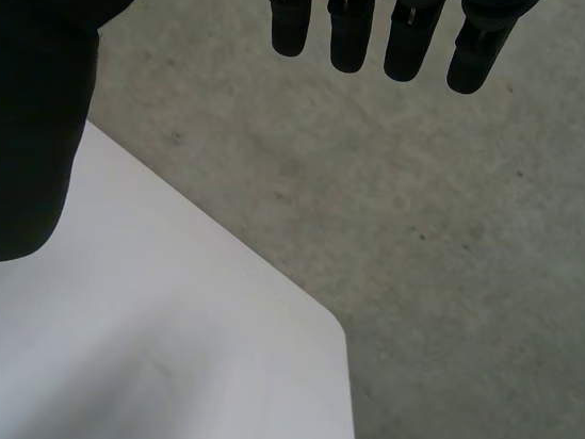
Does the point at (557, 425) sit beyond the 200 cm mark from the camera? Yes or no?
no
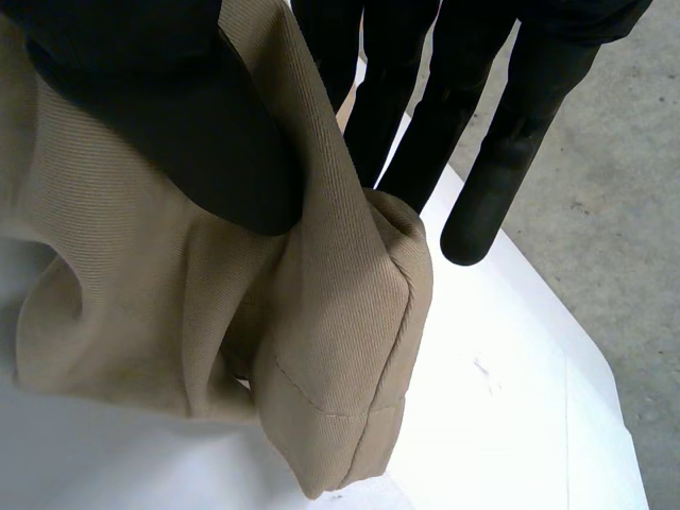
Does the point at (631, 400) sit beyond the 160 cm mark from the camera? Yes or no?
no
